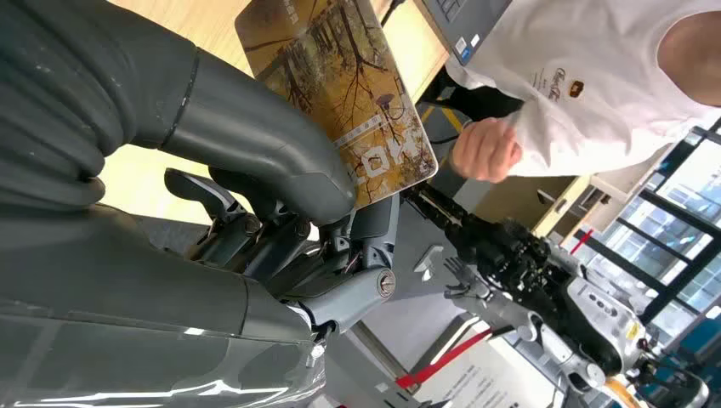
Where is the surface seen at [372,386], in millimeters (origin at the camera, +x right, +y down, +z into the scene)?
(46, 604, 1241)

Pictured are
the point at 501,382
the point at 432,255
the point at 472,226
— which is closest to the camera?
the point at 472,226

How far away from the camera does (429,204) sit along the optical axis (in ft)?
7.239

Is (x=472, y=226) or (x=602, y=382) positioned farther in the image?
(x=472, y=226)

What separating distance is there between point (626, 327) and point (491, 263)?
0.631 meters

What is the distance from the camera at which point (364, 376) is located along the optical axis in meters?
1.265

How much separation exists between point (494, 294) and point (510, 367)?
6.184 metres

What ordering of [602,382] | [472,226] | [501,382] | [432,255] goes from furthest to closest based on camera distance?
1. [501,382]
2. [432,255]
3. [472,226]
4. [602,382]

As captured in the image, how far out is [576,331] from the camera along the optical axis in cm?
167.7

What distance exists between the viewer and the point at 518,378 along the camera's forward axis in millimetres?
6917

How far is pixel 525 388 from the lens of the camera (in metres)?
6.851

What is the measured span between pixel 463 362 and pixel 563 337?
6353 millimetres

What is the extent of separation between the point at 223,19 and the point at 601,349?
6.268ft

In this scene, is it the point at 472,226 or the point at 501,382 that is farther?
the point at 501,382

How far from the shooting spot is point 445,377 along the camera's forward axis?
24.677 feet

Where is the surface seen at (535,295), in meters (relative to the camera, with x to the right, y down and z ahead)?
(0.870, 0.429, 1.804)

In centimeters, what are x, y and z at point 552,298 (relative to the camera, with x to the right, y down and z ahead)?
(94.4, 44.1, 178.2)

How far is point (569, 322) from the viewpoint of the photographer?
5.590 ft

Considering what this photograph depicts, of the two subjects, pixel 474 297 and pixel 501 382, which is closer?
pixel 474 297

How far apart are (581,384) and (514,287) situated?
0.492 m

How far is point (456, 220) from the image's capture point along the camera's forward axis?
216.5cm

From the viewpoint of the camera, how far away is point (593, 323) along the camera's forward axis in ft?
5.353

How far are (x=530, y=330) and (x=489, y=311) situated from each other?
278mm
